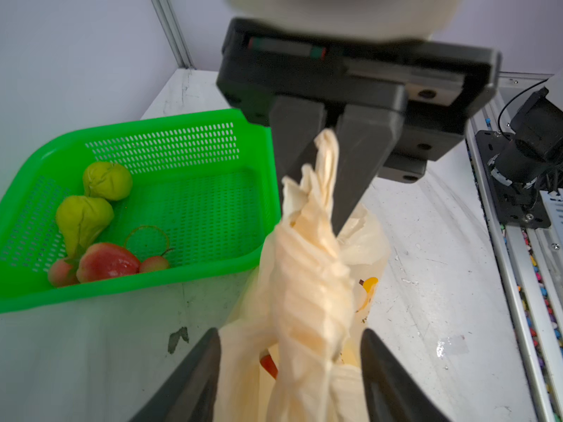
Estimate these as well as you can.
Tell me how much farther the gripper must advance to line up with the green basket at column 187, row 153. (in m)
Approx. 0.368 m.

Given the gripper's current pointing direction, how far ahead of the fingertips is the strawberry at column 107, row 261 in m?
Looks like 0.200 m.

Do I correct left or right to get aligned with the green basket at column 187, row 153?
From what I can see, left.

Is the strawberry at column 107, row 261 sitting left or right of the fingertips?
The strawberry at column 107, row 261? left.

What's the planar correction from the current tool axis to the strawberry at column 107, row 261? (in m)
It's 0.249 m to the left and 0.118 m down.

